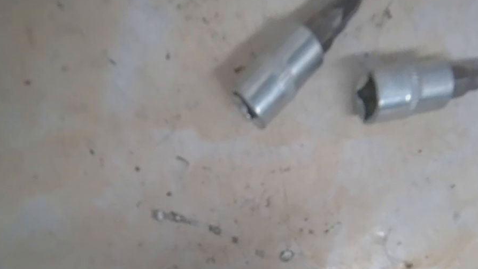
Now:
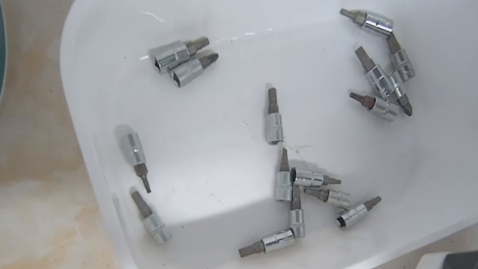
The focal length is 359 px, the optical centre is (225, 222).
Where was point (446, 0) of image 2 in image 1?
out of view
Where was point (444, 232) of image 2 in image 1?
moved
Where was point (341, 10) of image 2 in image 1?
out of view
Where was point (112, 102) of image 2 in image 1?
out of view
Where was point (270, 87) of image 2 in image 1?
out of view
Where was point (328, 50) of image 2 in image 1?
out of view
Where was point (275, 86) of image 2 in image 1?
out of view
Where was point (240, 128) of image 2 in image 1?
out of view
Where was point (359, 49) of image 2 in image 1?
out of view
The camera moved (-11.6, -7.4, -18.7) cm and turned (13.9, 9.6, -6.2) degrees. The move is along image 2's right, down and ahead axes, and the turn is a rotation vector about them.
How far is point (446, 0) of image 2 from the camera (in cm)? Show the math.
In image 1: out of view, so can't triangulate
Depth ≈ 21.7 cm
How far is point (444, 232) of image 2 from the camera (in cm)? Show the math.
In image 1: it moved, so can't triangulate
Depth ≈ 20.7 cm
